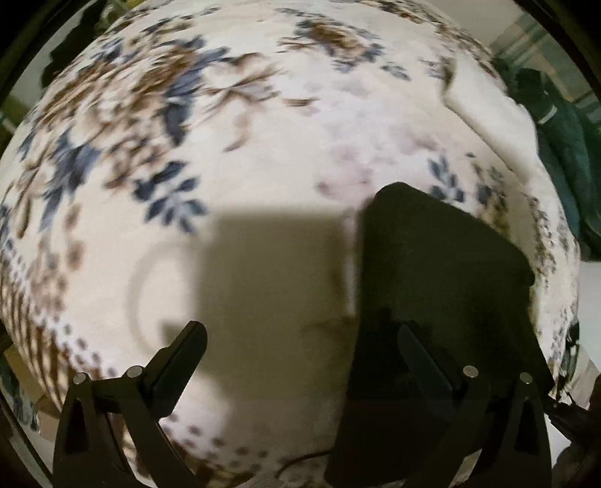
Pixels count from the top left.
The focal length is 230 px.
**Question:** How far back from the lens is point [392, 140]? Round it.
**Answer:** 0.21 meters

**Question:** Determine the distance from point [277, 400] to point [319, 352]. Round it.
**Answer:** 0.05 meters

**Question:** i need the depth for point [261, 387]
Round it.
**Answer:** 0.15 meters

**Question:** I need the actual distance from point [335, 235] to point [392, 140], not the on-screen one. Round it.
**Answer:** 0.13 meters

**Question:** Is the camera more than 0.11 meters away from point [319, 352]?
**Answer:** yes

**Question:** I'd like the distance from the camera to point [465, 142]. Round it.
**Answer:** 0.25 meters

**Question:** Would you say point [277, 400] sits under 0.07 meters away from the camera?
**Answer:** no

